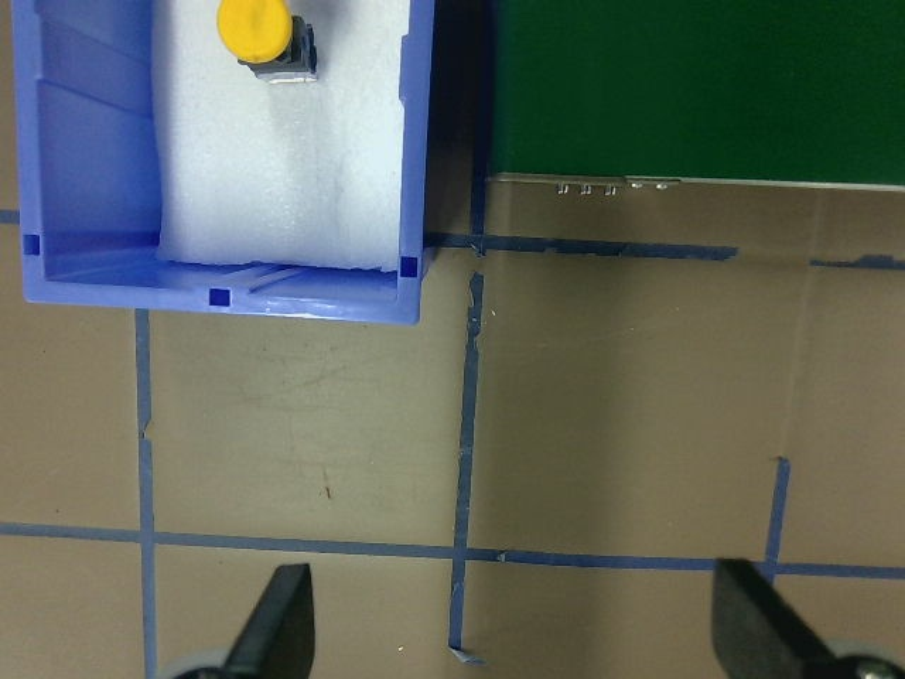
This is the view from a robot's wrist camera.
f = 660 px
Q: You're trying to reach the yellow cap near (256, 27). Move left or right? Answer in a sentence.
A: Relative to the end effector, the yellow cap near (256, 27) falls on the left.
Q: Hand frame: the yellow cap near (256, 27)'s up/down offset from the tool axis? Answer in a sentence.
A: The TCP, moving up or down in the tool frame to center on the yellow cap near (256, 27), needs to go 0.201 m up.
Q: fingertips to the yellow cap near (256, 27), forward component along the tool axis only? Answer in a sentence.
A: The fingertips would draw even with the yellow cap near (256, 27) after a forward move of 0.207 m.
